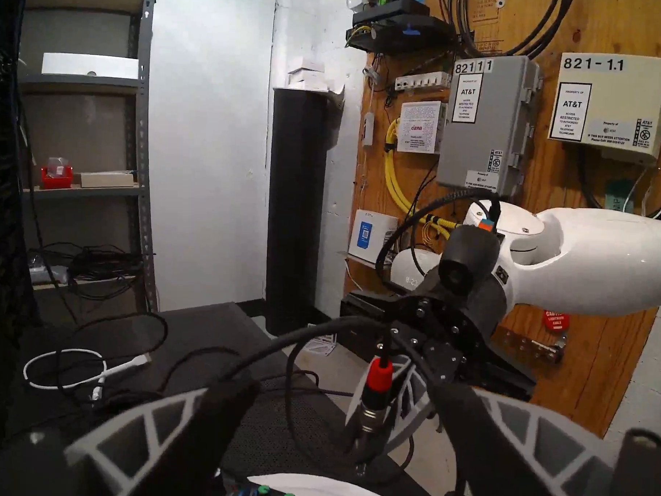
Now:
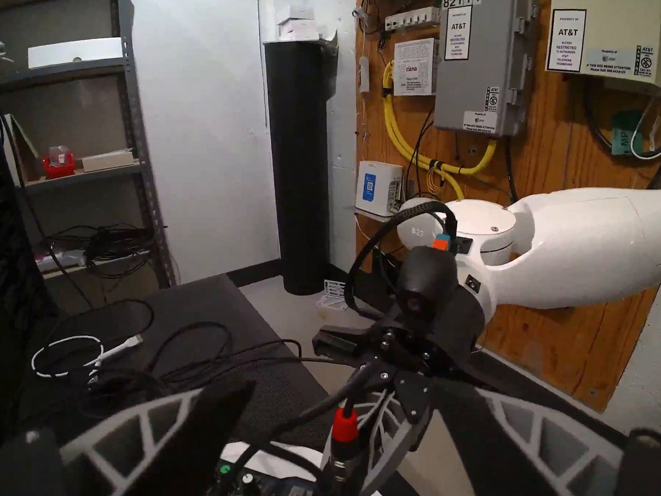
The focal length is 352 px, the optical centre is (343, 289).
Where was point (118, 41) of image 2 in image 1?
[134, 63]
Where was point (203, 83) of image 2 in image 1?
[210, 118]
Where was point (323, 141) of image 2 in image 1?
[320, 188]
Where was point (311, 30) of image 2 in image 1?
[320, 82]
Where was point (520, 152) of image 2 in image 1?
hidden
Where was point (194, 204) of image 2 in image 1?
[184, 235]
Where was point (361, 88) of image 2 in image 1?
[364, 141]
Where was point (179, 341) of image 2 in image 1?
[192, 364]
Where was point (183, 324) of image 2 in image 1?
[194, 347]
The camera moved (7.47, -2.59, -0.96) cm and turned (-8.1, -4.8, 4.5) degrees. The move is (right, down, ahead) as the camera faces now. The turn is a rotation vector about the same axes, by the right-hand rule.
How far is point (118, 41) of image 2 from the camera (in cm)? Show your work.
Same point in image 1: (134, 63)
Lens distortion: too large to triangulate
Depth ≈ 106.0 cm
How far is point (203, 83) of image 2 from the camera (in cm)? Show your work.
Same point in image 1: (210, 118)
Lens distortion: too large to triangulate
Depth ≈ 150.6 cm
